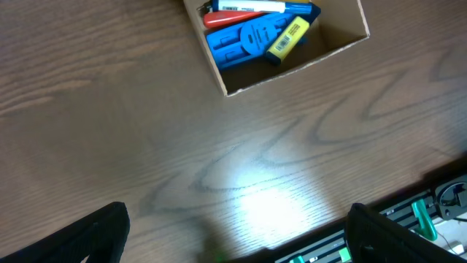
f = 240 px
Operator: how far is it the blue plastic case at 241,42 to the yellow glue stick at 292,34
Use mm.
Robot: 73 mm
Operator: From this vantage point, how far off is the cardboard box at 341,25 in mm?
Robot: 324 mm
